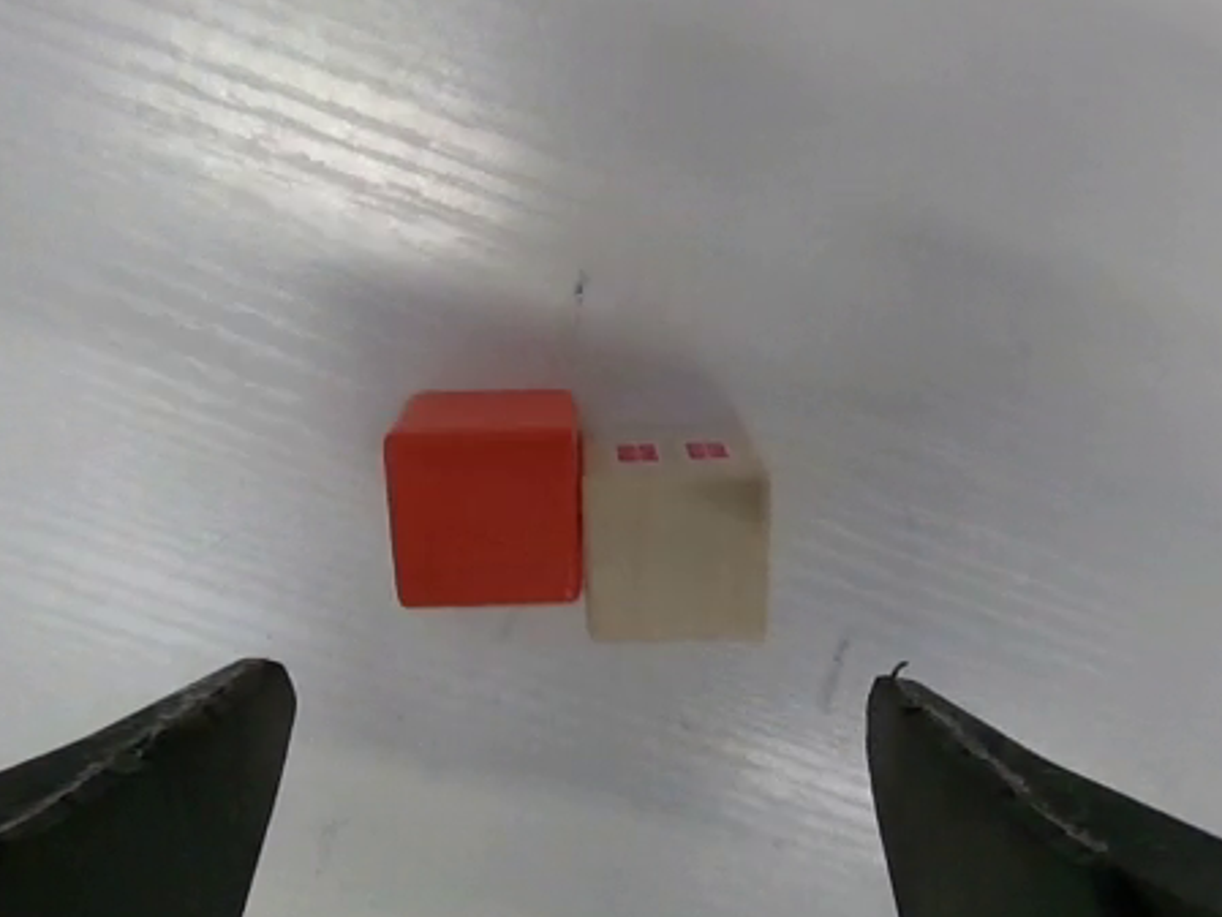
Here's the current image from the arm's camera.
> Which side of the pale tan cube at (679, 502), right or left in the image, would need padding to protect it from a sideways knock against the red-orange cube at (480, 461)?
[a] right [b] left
[b] left
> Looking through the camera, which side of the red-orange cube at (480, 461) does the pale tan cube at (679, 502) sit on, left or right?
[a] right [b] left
[a] right
